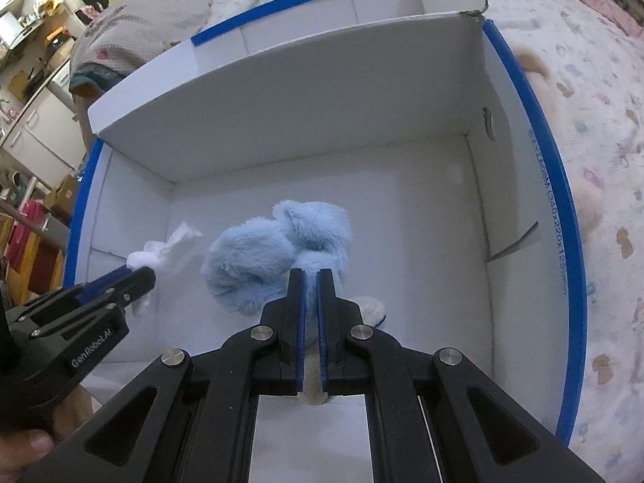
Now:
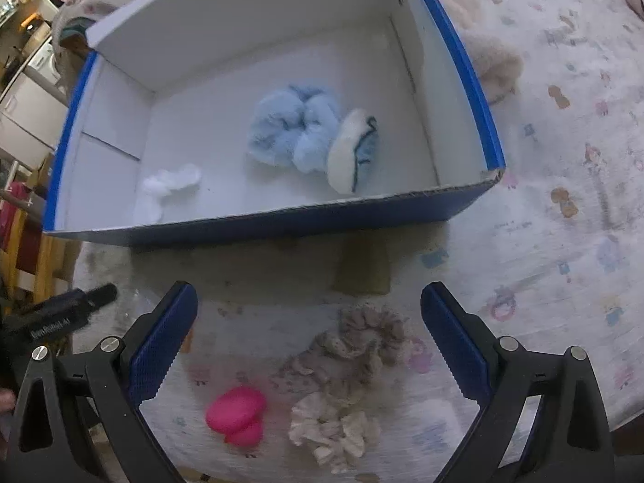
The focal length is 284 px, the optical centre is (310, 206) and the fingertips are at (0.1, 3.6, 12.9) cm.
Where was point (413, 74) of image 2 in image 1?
[490, 234]
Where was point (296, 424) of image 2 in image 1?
out of view
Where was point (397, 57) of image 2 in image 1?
[472, 202]
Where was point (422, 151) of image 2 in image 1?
[482, 333]
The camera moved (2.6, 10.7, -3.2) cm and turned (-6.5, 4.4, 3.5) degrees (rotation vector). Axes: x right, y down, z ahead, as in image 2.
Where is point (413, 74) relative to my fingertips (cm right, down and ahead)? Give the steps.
Match in image 1: (490, 234)
Lens distortion: too large to triangulate
Estimated depth: about 21.6 cm
Right of the camera: about 8.9 cm
Down from the camera: about -11.5 cm
Offset = (right, down, depth) - fingertips = (8.9, -11.5, 21.6) - (0.1, 3.6, 12.9) = (8.8, -15.1, 8.7) cm
Would closing now pinch that exact spot? no
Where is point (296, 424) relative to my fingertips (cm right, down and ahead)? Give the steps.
Match in image 1: out of view, so can't triangulate
Estimated depth: about 13.8 cm
Right of the camera: about -0.9 cm
Down from the camera: about 13.5 cm
Offset = (right, down, depth) - fingertips = (-0.9, 13.5, 13.8) - (0.1, 3.6, 12.9) = (-1.0, 9.9, 0.9) cm
Would closing now pinch that exact spot? no
